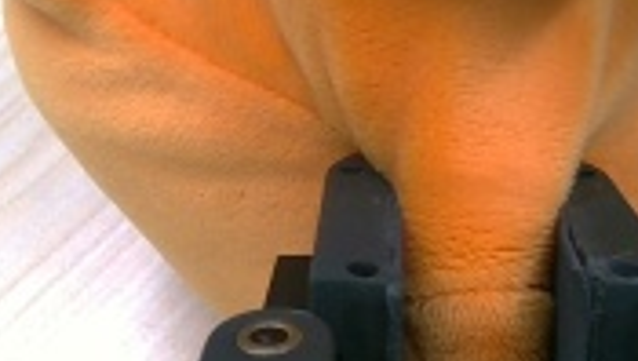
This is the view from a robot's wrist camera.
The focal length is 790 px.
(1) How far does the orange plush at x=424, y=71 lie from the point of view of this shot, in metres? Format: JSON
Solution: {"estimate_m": 0.080}
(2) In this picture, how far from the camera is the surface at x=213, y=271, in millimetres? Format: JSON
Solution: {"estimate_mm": 122}
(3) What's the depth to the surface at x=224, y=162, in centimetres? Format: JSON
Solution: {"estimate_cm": 9.9}
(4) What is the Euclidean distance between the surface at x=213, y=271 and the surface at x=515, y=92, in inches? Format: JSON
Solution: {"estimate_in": 2.4}
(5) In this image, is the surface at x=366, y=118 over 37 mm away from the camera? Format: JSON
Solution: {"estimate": true}
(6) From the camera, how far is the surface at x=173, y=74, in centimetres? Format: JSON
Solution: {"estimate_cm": 9.6}
